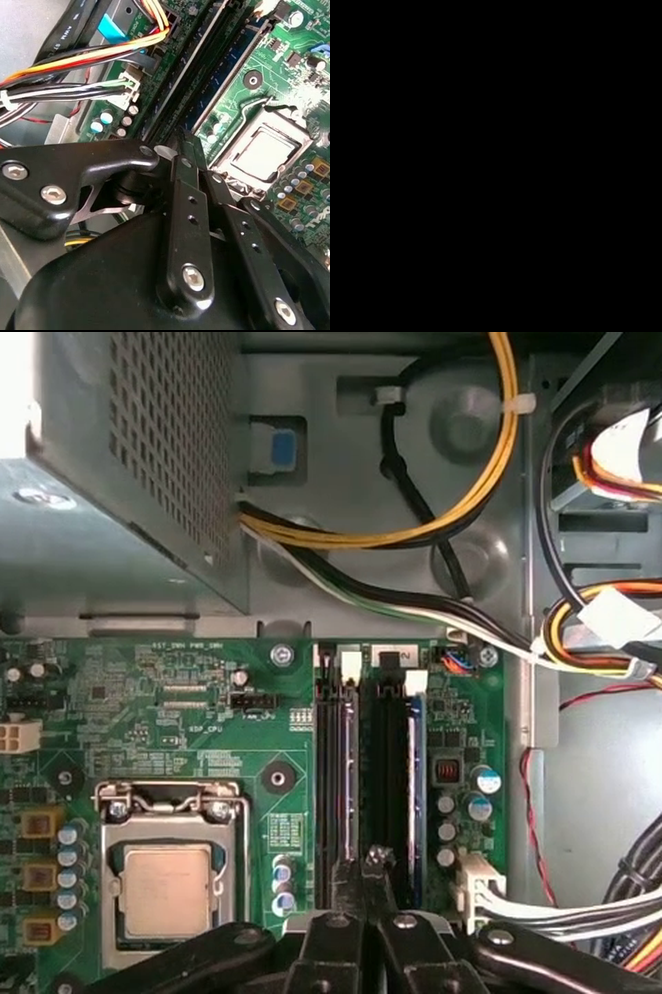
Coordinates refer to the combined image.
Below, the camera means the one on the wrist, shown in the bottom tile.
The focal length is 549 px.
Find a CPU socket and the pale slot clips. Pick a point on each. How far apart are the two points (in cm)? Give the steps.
CPU socket: at (166, 884), depth ≈ 18.6 cm
Pale slot clips: at (414, 681), depth ≈ 17.4 cm
Gap across the image ≈ 10.8 cm
Depth gap = 18.6 - 17.4 = 1.2 cm
Straight-line distance = sqrt(gap across the image^2 + depth gap^2) = sqrt(10.8^2 + 1.2^2) = 10.9 cm
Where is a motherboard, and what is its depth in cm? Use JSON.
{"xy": [94, 734], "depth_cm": 19.2}
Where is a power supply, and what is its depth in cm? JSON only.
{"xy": [122, 455], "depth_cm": 7.4}
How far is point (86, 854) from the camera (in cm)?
18.9
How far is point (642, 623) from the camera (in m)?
0.119
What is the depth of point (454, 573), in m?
0.201
